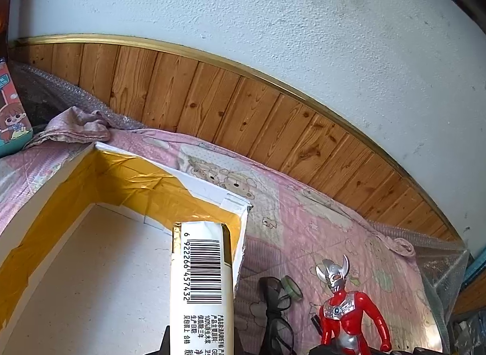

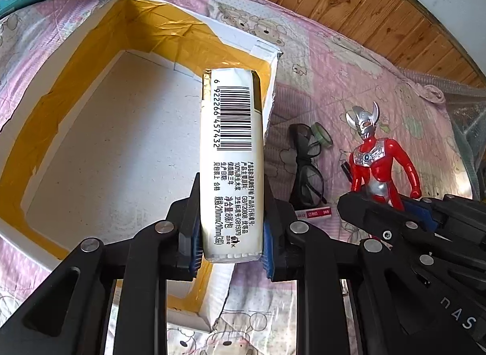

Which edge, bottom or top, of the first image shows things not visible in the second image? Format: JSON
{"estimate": "top"}

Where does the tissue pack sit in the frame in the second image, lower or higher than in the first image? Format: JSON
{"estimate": "higher"}

